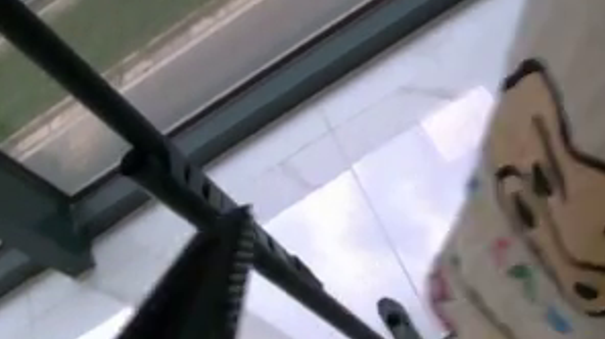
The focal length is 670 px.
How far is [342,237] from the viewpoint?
1.26 m

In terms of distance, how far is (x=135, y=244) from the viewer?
1498mm

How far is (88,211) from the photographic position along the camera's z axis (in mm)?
1533

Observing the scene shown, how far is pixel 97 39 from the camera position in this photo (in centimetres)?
127.9

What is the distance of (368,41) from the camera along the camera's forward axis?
1.42 metres

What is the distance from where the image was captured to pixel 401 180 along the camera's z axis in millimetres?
1265

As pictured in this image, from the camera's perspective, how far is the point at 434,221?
1.18 meters

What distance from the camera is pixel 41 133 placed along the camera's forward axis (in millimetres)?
1378

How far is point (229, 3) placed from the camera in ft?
4.31

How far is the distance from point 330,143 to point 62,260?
615 mm

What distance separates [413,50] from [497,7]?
0.628 ft

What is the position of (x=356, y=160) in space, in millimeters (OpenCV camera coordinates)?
(110, -15, 1339)

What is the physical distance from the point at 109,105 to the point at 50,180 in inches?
44.25

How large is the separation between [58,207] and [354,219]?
0.65 meters

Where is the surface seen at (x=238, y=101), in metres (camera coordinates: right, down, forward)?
(-0.134, -0.142, 1.476)

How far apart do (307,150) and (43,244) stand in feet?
1.84

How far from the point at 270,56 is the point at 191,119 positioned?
222 mm

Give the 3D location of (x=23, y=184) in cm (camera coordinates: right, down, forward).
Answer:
(-55.4, 3.6, 140.0)
